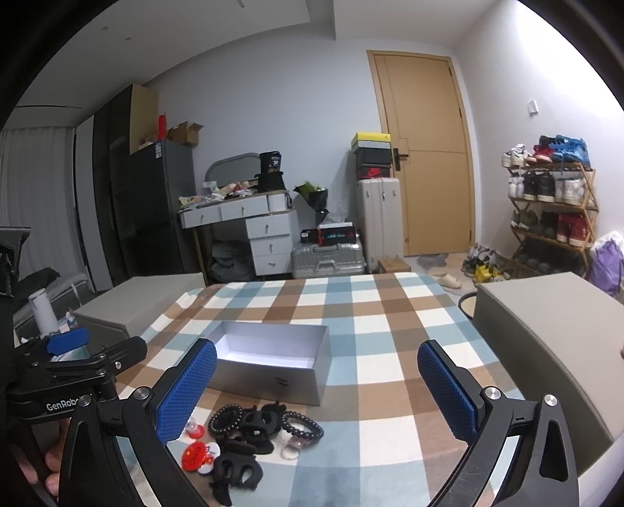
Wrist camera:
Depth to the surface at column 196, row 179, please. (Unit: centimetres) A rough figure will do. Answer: approx. 213 cm
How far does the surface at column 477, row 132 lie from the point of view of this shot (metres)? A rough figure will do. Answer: approx. 1.71 m
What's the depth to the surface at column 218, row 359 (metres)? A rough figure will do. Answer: approx. 0.28 m
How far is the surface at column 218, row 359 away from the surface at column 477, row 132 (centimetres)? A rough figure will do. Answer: approx. 268 cm
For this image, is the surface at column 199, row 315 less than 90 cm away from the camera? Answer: yes
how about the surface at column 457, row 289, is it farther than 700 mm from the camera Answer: yes
